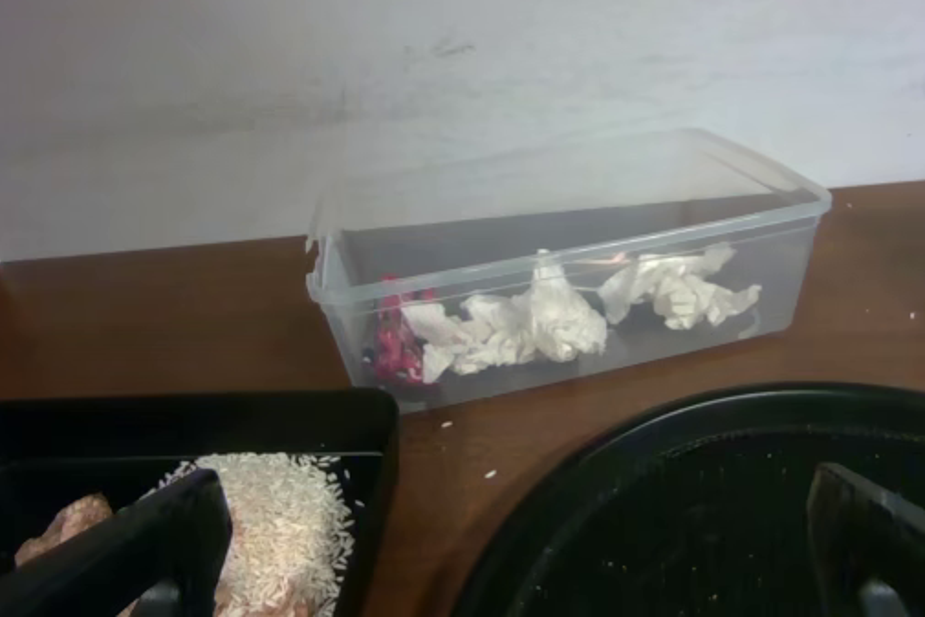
**What's the forward offset of the shallow black tray at (x=30, y=454) from the fingertips along the tool axis? I need it in cm. No need to be exact. Return JSON.**
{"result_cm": 20}

**Compared with the jaws, is the shallow black tray at (x=30, y=454) on the left or the right? Return JSON.**
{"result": "left"}

